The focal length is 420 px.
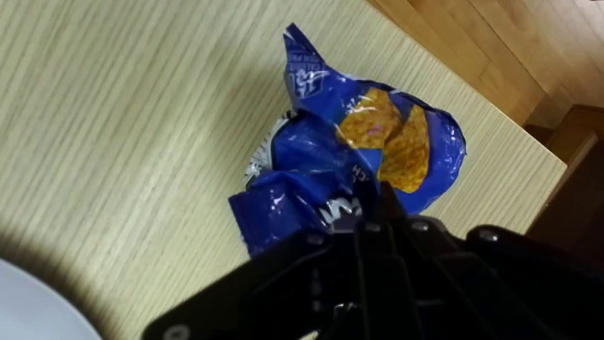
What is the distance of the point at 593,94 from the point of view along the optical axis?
4.147 ft

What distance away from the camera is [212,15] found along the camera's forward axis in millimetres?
217

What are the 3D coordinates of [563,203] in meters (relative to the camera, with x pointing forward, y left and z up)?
(1.005, -0.627, -0.080)

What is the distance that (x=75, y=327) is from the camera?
0.750ft

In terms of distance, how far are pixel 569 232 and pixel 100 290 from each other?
3.371 ft

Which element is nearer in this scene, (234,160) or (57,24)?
(57,24)

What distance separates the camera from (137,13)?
205 millimetres

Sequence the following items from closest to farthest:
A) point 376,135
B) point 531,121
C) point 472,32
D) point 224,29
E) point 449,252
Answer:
point 449,252
point 376,135
point 224,29
point 472,32
point 531,121

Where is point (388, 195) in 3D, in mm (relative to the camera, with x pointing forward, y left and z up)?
(149, -31, -9)

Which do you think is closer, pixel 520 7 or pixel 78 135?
pixel 78 135

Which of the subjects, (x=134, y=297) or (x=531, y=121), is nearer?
(x=134, y=297)

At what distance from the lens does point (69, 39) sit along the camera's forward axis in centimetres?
19.8

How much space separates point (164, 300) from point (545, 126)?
1.284 m

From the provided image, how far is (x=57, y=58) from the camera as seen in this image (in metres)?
0.199

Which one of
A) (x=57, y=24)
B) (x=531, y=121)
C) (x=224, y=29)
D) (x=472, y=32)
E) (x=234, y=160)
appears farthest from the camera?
(x=531, y=121)

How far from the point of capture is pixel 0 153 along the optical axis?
202 mm

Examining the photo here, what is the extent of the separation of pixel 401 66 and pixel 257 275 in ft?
0.652

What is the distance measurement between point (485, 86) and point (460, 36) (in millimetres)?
164

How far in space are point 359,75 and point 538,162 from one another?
17.9 centimetres

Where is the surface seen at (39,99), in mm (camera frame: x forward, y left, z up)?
(201, 128, 34)

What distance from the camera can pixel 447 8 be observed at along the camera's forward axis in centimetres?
101.6

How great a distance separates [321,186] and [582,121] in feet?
3.818

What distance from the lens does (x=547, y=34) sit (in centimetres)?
114.2
